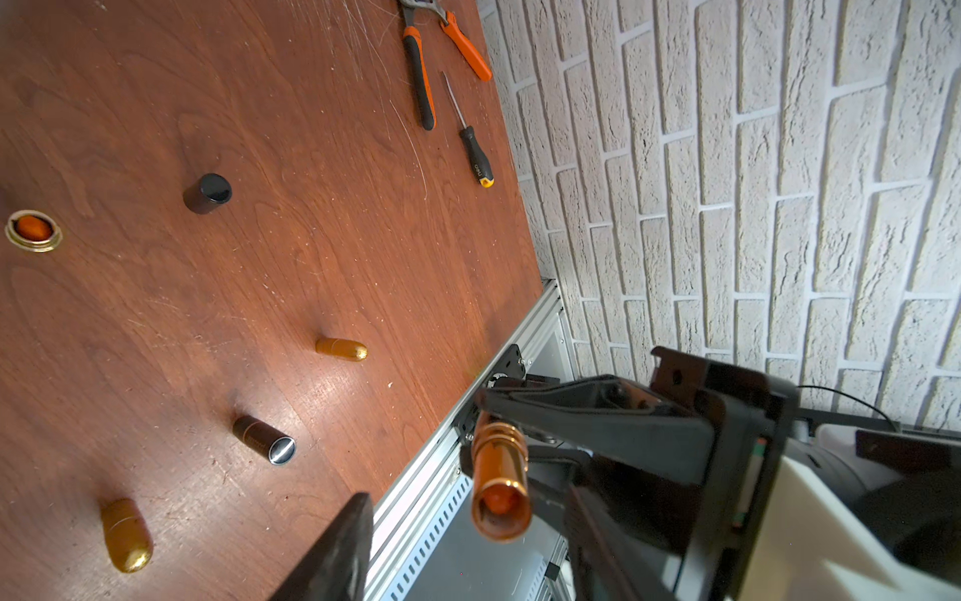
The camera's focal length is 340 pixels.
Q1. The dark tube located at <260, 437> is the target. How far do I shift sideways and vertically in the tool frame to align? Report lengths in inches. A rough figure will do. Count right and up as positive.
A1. -7, -5

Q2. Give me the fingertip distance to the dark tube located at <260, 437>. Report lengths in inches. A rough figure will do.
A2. 9

